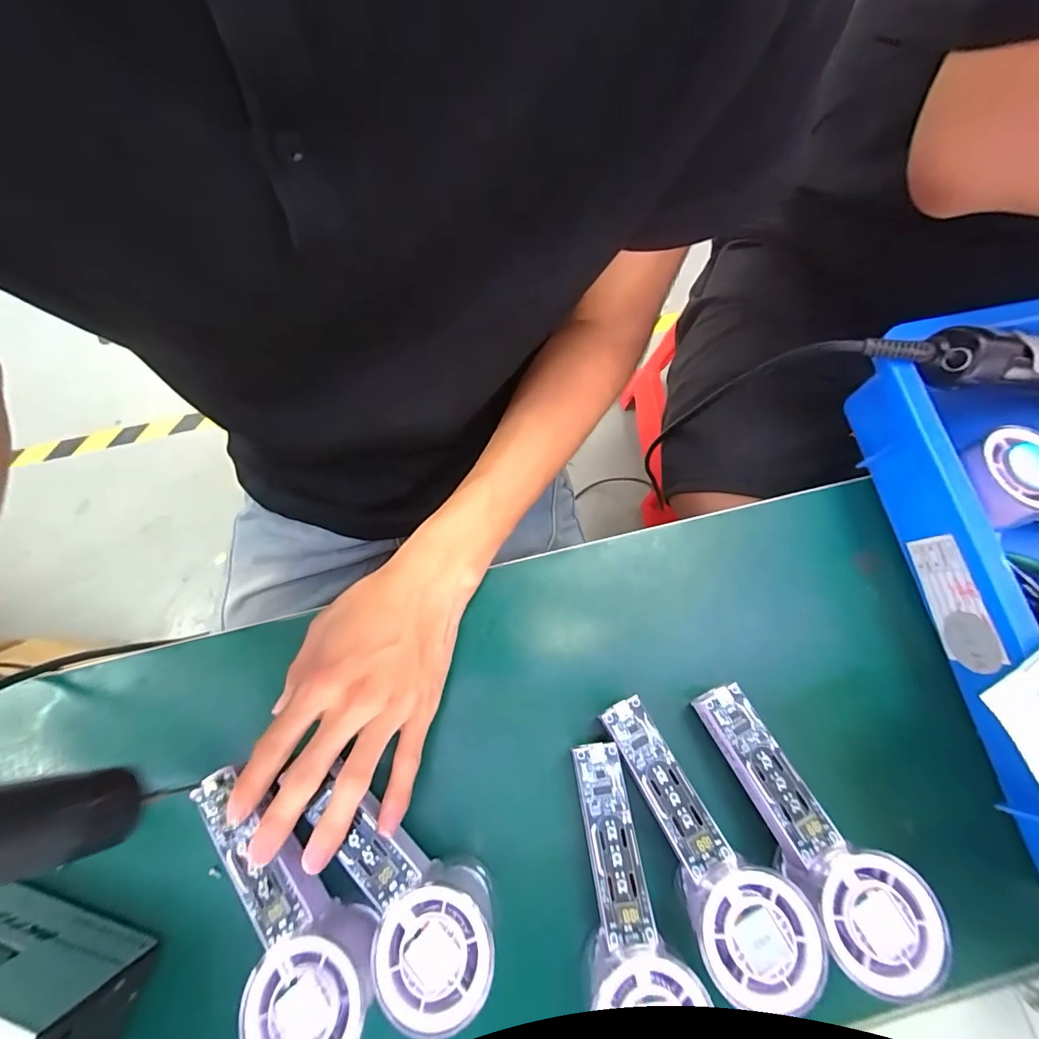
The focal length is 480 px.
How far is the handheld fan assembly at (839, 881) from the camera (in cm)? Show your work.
Endpoints: (733, 683), (915, 1002)
True span ≈ 20.3 cm
Span in the image = √((915 - 733)² + (1002 - 683)²) = 367 px
Distance = focal length · true span / span in the image = 480 · 20.3 / 367 = 26.6 cm
